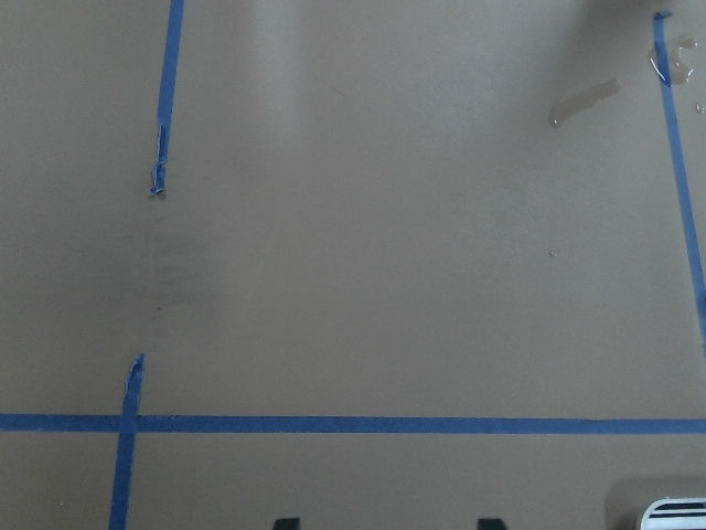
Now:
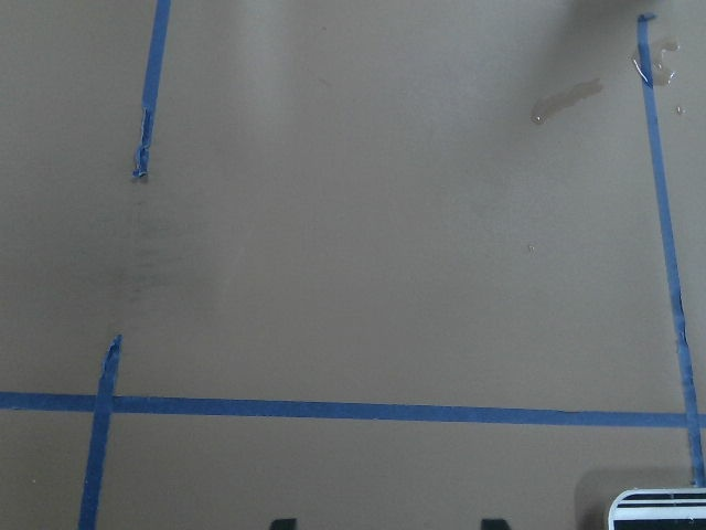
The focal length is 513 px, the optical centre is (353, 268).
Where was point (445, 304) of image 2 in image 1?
[467, 313]
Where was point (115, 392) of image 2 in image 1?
[139, 411]
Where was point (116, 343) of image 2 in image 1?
[138, 362]
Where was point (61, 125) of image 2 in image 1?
[77, 144]
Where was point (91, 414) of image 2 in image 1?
[115, 434]
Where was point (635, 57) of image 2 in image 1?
[652, 56]
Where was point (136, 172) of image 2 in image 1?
[153, 189]
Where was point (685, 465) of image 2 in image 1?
out of view
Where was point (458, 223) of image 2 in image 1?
[478, 231]
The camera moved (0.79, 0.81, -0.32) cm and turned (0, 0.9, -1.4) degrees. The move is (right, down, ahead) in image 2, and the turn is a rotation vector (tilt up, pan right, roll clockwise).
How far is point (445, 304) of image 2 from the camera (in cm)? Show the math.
In image 1: (467, 313)
Lens distortion: small
With the camera's turn undone = (467, 313) rotated by (0, -0.9, 1.4) degrees = (457, 316)
Parallax in x = 457 - 445 = 12 px
Pixels from centre = 457 - 353 = 104 px
Depth = (focal length * move right - pixels from centre * move ahead) / parallax = (513 * 0.79 - 104 * (-0.32)) / 12 = (405.27 - (-33.28)) / 12 = 438.55 / 12 = 36.5 cm
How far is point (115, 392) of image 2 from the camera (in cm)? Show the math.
In image 1: (139, 411)
Lens distortion: small
With the camera's turn undone = (139, 411) rotated by (0, -0.9, 1.4) degrees = (126, 407)
Parallax in y = 407 - 392 = 15 px
Pixels from centre = 407 - 268 = 139 px
Depth = (focal length * move down - pixels from centre * move ahead) / parallax = (513 * 0.81 - 139 * (-0.32)) / 15 = (415.53 - (-44.48)) / 15 = 460.01 / 15 = 30.7 cm
